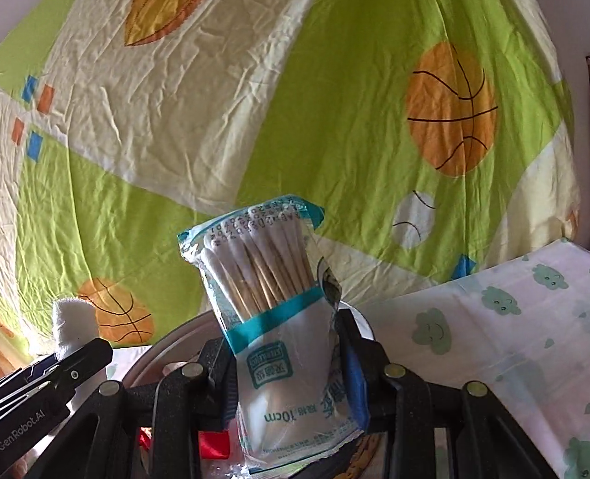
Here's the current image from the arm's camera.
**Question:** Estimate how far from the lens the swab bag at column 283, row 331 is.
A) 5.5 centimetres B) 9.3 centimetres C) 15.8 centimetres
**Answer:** B) 9.3 centimetres

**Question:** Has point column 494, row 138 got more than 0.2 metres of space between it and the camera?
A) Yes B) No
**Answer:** A) Yes

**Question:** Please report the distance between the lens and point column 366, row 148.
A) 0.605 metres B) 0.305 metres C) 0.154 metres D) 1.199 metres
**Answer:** B) 0.305 metres

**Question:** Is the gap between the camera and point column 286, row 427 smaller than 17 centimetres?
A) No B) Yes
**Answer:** B) Yes

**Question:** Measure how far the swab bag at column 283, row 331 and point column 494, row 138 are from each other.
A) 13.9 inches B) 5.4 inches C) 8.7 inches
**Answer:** A) 13.9 inches

